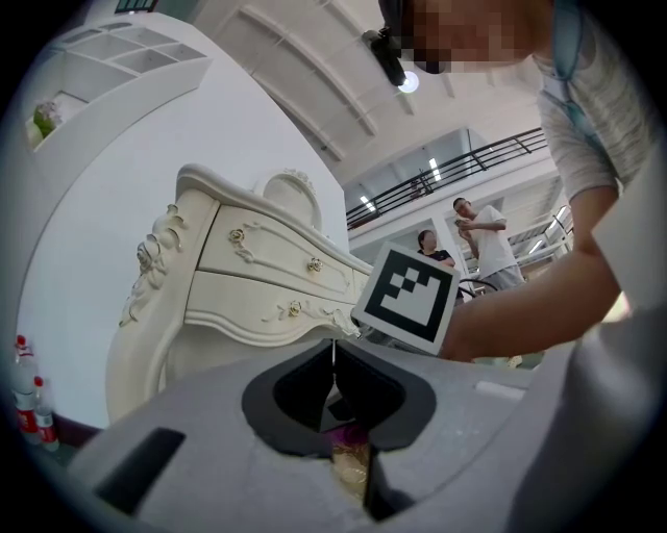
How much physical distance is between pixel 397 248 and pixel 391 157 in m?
4.52

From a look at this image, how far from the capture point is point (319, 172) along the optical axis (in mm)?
1403

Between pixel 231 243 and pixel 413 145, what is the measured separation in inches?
182.21

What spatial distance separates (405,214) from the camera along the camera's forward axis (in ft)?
9.66

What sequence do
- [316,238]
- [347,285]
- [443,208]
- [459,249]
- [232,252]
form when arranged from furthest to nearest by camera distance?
[443,208] > [459,249] > [347,285] > [316,238] > [232,252]

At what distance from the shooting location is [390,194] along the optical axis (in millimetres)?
3819

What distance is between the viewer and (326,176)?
59.24 inches

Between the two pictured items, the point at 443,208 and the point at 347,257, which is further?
the point at 443,208

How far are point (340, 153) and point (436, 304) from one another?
484.7 centimetres

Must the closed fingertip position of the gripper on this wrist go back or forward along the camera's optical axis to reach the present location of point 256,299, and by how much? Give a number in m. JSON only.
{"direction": "forward", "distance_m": 0.107}

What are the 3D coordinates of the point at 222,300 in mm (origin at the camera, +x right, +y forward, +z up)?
(-152, 186, -49)

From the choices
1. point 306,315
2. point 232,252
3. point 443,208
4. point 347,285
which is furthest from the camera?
point 443,208

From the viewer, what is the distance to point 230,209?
0.23 meters

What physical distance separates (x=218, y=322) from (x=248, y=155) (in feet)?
3.36

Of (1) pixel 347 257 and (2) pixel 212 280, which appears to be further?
(1) pixel 347 257

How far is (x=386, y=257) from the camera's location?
0.11 metres

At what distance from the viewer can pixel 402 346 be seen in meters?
0.09

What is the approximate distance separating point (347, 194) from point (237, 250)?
199.20 inches

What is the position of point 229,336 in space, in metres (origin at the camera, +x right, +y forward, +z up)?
(-0.138, 0.175, -0.096)

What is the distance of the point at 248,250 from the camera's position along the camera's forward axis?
0.22m

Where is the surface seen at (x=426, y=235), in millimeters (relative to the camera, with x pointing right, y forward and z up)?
(989, 1519, 307)

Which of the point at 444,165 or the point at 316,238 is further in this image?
the point at 444,165

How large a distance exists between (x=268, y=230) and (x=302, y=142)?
1.64 m

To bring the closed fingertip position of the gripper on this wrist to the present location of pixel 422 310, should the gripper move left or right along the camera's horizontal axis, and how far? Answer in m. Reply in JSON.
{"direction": "right", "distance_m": 0.051}

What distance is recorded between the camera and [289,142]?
1163mm

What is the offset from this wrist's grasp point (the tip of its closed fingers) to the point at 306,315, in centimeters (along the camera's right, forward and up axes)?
(-6.0, 18.0, -4.6)

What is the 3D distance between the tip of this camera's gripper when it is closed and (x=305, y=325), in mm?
194
